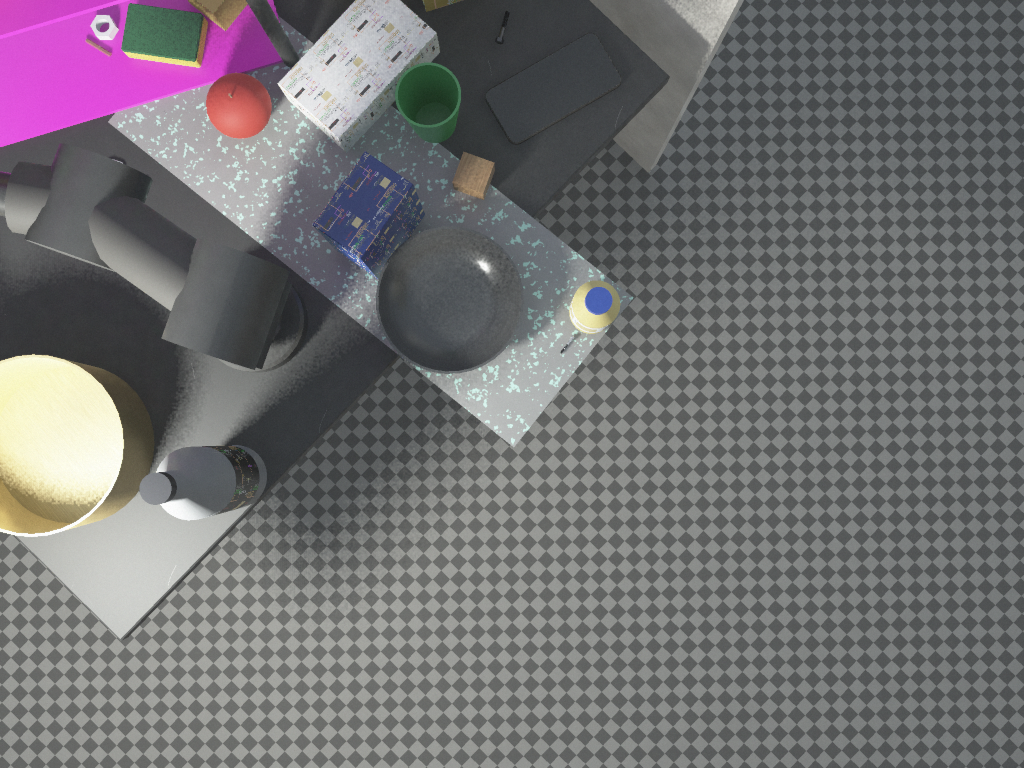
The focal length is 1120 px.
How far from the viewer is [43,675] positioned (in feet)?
6.641

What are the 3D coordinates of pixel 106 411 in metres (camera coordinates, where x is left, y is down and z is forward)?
(0.487, 0.033, 1.339)

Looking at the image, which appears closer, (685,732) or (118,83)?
(118,83)

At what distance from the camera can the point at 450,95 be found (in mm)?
1309

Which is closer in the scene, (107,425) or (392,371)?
(107,425)

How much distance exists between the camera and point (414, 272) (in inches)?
52.77

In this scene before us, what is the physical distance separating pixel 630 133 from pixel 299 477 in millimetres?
858

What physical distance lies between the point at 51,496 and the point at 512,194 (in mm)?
662

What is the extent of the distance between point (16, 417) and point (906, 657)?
5.082 ft

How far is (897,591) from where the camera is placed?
6.664 ft

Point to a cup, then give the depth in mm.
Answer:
(429, 100), 1348 mm

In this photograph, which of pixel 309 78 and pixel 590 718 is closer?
pixel 309 78

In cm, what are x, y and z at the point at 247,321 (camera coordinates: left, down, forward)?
(24.8, -5.9, 104.5)

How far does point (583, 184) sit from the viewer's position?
2.065 meters

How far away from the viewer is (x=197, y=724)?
79.53 inches

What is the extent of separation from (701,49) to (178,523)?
882 mm

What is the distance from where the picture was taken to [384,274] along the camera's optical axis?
4.309 ft

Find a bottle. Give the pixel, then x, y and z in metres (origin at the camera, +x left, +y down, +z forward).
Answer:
[594, 307], at (-0.091, -0.085, 1.235)

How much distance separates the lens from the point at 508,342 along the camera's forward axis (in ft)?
4.290
